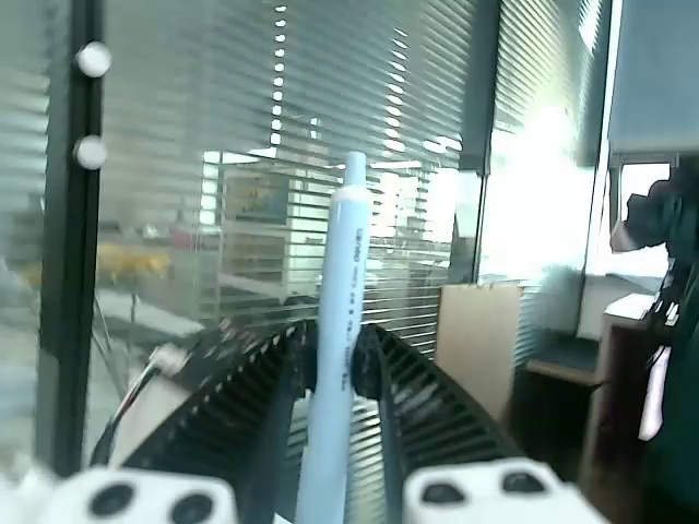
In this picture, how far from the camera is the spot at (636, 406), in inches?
45.1 in

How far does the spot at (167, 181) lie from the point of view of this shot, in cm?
65.8 cm

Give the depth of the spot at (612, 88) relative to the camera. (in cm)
184.3 cm

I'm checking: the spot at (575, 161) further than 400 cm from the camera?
No

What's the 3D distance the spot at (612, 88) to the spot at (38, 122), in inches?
74.8 in

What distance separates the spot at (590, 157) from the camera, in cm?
178.7 cm

